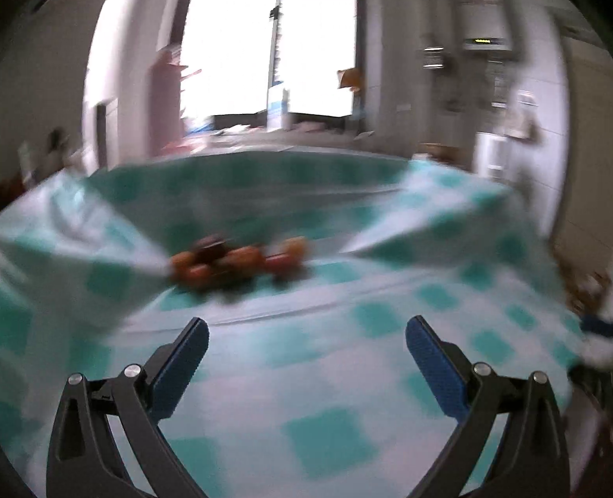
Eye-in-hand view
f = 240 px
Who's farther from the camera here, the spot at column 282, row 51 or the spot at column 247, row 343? spot at column 282, row 51
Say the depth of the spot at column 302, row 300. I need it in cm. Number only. 28.2
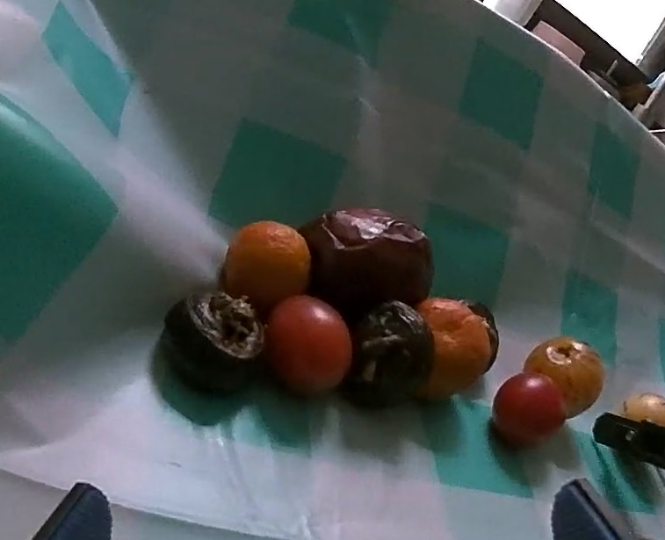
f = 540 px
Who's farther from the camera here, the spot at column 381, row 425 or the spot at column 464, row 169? spot at column 464, row 169
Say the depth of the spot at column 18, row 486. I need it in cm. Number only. 12.3
